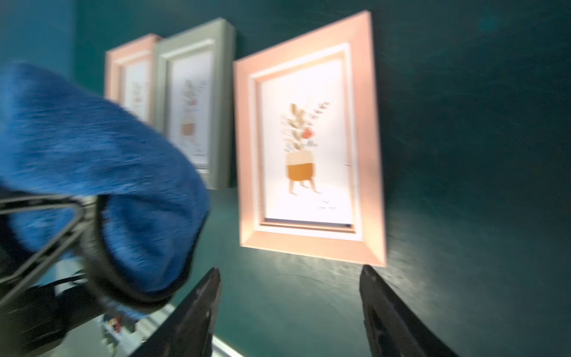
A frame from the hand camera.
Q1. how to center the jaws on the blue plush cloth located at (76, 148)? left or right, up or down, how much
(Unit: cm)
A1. Left by 11.8 centimetres, then up by 5.1 centimetres.

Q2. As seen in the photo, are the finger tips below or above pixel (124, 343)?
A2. Above.

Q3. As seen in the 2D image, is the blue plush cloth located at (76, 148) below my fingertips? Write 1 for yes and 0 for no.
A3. 0.

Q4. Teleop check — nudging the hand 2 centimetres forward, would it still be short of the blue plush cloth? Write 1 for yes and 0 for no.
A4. 1

